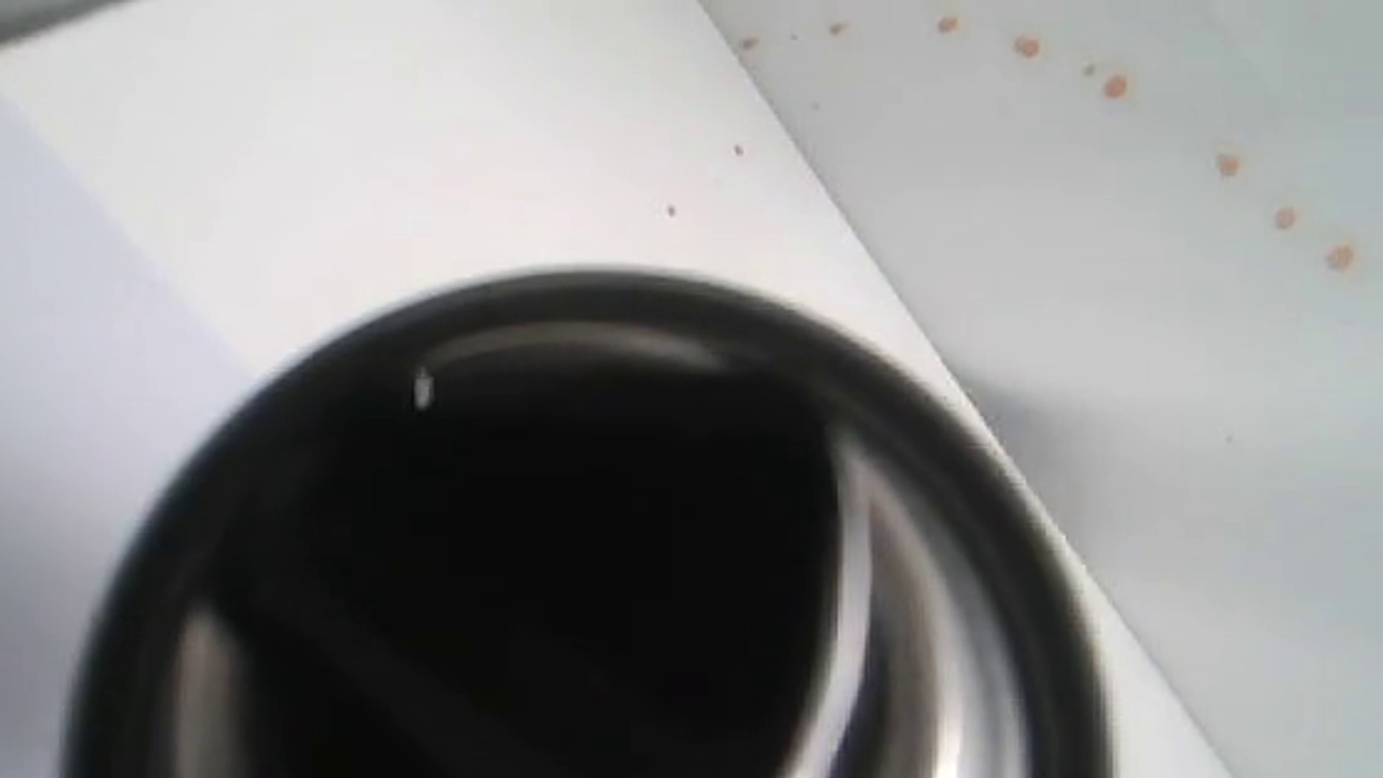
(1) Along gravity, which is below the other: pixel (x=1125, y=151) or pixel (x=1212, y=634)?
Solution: Pixel (x=1212, y=634)
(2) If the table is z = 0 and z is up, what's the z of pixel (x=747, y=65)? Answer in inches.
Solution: ~0.0in
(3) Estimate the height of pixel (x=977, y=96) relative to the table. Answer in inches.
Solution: ~2.4in
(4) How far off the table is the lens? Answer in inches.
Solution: ~8.1in
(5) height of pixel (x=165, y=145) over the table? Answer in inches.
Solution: ~0.0in
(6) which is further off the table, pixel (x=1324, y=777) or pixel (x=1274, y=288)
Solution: Pixel (x=1274, y=288)
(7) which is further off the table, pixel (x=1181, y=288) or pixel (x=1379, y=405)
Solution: Pixel (x=1379, y=405)
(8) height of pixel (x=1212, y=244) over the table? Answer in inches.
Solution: ~3.9in
